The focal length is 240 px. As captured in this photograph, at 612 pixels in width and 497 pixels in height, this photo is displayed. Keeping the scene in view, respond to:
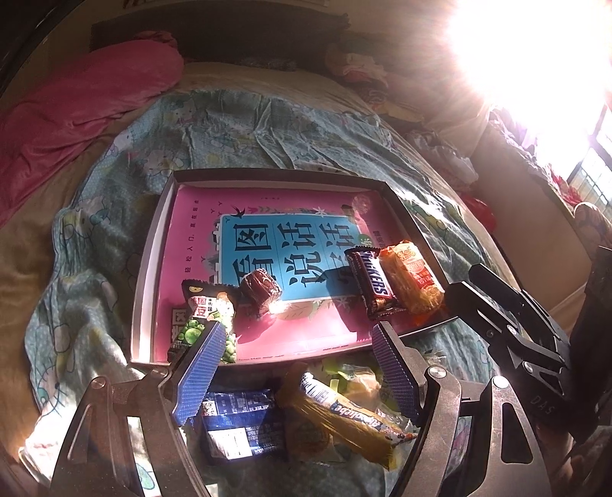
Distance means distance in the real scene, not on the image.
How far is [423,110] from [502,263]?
1.566 meters

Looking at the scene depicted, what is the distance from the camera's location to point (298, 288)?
0.724 ft

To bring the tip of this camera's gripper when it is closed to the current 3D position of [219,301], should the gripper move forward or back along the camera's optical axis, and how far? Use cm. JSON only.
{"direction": "forward", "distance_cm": 4.5}

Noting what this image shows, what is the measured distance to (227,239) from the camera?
23.9cm

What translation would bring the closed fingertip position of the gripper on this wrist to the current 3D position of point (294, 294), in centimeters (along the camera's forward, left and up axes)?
(8.5, 0.6, 0.4)

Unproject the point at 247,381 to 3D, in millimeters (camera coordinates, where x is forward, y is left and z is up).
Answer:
(157, 40, -89)

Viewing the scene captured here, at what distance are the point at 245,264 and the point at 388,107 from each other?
1.638 meters

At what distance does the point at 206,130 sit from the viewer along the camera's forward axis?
37.6cm

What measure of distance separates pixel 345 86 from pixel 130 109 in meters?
1.342

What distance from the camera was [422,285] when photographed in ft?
0.724

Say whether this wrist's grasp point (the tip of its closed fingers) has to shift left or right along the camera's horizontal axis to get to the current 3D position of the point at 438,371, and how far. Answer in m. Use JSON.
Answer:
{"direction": "right", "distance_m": 0.052}

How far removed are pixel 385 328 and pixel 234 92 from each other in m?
0.596

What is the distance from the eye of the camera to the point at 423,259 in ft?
0.796

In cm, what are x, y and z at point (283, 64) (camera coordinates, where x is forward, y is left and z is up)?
(120.4, 12.2, 136.1)

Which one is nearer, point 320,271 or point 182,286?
point 182,286

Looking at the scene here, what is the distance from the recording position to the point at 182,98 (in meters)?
0.418

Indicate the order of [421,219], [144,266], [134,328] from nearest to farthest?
1. [134,328]
2. [144,266]
3. [421,219]

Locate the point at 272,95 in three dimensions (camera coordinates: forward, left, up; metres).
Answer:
(0.649, 0.098, 0.561)

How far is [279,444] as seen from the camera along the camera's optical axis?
0.127 m

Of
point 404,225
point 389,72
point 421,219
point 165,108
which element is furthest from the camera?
point 389,72

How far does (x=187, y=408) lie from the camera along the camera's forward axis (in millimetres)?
64

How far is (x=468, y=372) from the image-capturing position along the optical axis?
0.664 ft

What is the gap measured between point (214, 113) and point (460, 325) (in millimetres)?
603

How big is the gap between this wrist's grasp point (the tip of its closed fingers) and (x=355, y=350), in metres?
0.063

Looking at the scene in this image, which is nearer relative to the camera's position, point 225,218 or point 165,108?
point 225,218

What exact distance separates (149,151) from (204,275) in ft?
0.936

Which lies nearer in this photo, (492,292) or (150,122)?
(492,292)
